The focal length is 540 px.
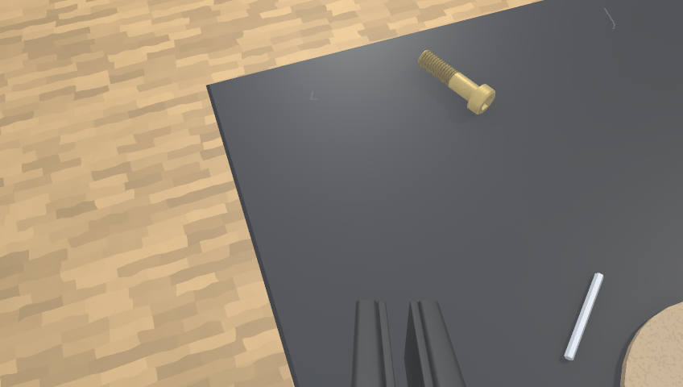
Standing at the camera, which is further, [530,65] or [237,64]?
[237,64]

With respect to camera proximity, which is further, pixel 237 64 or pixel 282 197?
pixel 237 64

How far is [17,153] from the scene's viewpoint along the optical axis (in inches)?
43.50

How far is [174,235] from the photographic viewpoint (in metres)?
1.012

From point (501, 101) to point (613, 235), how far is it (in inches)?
3.64

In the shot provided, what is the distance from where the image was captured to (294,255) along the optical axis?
0.834 ft

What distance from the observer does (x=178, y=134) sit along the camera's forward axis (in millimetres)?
1131

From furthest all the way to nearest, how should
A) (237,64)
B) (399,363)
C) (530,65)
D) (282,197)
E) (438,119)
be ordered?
(237,64), (530,65), (438,119), (282,197), (399,363)

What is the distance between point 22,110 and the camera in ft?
3.813

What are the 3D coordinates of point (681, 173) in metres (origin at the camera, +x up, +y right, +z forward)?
(0.010, 0.174, 0.278)

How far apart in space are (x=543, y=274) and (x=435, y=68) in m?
0.124

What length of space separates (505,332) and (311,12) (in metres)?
1.201

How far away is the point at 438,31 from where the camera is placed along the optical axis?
0.330m

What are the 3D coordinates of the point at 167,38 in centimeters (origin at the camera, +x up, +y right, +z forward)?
(36.3, -40.6, 127.3)

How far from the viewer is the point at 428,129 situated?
0.958ft

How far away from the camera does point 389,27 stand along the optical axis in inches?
51.00

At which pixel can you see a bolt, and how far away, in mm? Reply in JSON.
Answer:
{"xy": [458, 82], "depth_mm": 294}
